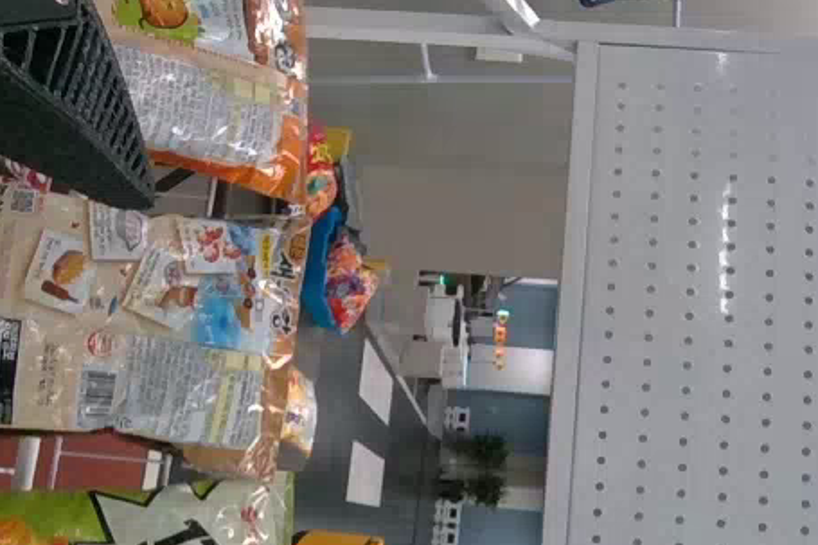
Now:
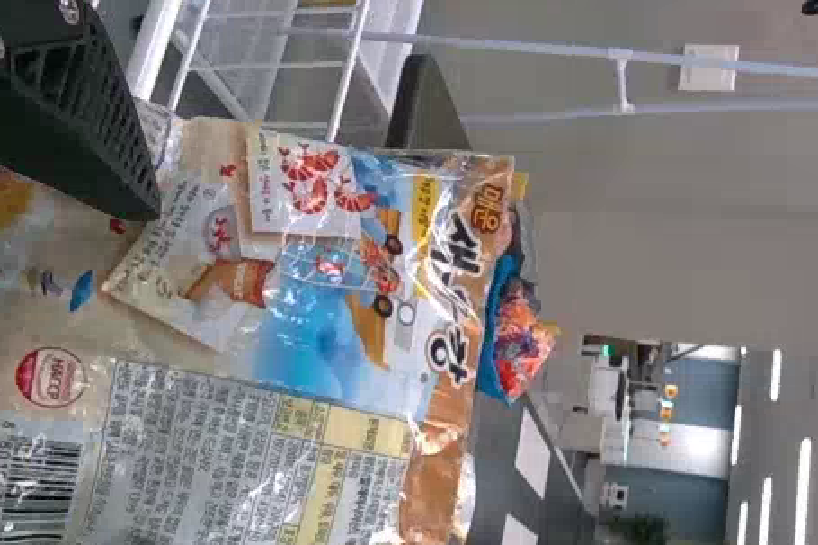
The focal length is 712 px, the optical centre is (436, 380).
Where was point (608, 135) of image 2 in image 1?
[420, 102]
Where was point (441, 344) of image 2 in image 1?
[277, 317]
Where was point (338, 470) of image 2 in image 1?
[232, 378]
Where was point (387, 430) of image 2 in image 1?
[253, 360]
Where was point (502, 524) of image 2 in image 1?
[349, 450]
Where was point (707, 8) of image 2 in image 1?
out of view
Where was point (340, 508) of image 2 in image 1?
[234, 395]
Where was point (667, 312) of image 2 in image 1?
[479, 252]
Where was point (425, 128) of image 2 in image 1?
hidden
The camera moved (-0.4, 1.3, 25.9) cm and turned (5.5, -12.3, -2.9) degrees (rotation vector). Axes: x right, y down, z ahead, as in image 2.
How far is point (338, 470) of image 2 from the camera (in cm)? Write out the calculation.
Same point in image 1: (232, 378)
Lens distortion: small
Without the rotation = (232, 378) rotated by (-5.5, 12.3, 2.9) degrees = (388, 439)
Shift in x = 388 - 338 = 50 px
Pixels from centre = 388 - 436 = -48 px
Depth = (focal length · move right - pixels from centre · move ahead) / shift = (712 · (-0.4) - (-48) · 25.9) / 50 = (-284.8 - (-1243.2)) / 50 = 958.4 / 50 = 19.2 cm
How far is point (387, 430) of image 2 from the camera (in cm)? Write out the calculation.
Same point in image 1: (253, 360)
Lens distortion: small
Without the rotation = (253, 360) rotated by (-5.5, 12.3, 2.9) degrees = (409, 423)
Shift in x = 409 - 387 = 22 px
Pixels from centre = 409 - 436 = -27 px
Depth = (focal length · move right - pixels from centre · move ahead) / shift = (712 · (-0.4) - (-27) · 25.9) / 22 = (-284.8 - (-699.3)) / 22 = 414.5 / 22 = 18.8 cm
